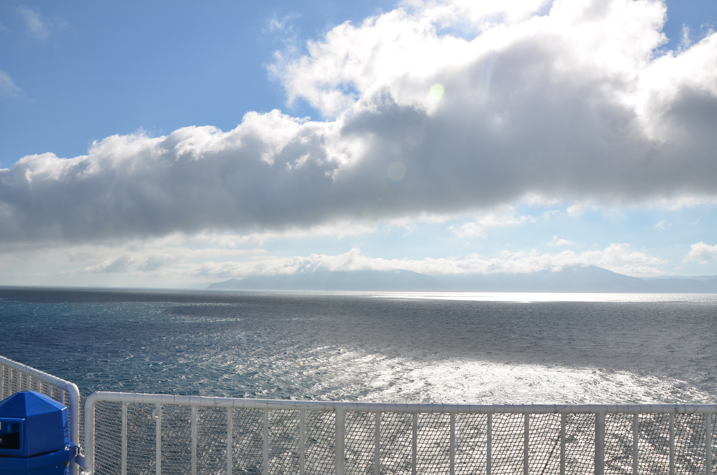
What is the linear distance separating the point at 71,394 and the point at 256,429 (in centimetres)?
992

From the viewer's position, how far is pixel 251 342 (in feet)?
137

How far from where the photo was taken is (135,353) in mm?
33625

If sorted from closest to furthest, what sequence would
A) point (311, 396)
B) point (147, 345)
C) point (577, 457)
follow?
point (577, 457) → point (311, 396) → point (147, 345)

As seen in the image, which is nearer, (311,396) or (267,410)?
(267,410)

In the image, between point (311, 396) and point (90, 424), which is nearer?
point (90, 424)

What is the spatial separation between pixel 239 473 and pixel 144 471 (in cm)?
243

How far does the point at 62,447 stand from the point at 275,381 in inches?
808

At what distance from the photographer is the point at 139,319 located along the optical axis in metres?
73.6

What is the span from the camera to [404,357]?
108 feet

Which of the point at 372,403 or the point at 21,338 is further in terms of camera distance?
the point at 21,338

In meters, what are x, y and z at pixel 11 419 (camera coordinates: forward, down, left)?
(3.05, 1.34, 2.55)

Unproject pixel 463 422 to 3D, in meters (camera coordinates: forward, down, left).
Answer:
(14.00, 6.26, -3.53)

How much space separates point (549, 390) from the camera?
72.3ft

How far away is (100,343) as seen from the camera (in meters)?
39.9

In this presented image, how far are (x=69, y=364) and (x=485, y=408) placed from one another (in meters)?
33.5

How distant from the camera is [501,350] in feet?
127

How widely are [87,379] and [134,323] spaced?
45.4 metres

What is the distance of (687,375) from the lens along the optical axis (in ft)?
87.2

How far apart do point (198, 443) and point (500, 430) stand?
816 cm

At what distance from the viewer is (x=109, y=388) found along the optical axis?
2091 cm

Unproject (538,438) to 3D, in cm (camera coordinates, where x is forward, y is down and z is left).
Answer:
(1116, 541, -484)

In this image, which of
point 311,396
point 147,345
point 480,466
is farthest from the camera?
point 147,345
